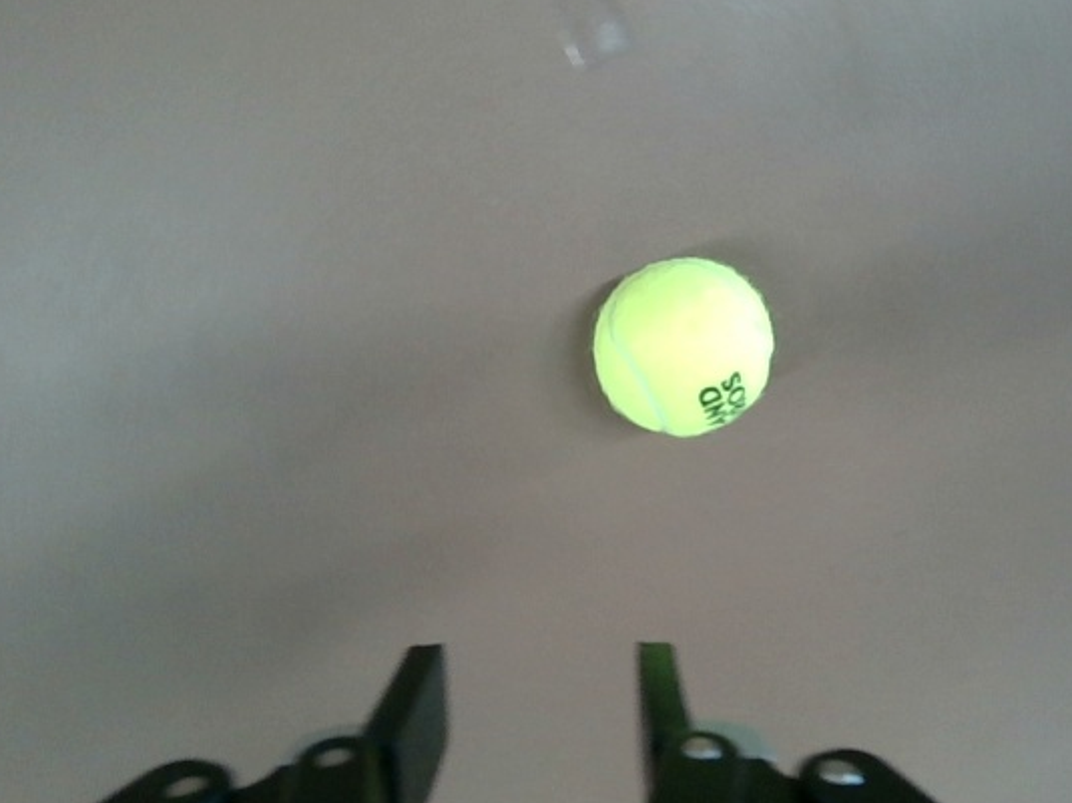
Input: I'd like to know the width of the tennis ball. [m] Number only.
Output: 0.067
Input: How far does the tennis ball lie from the point of view of this shot? [m] Number only.
Output: 0.272
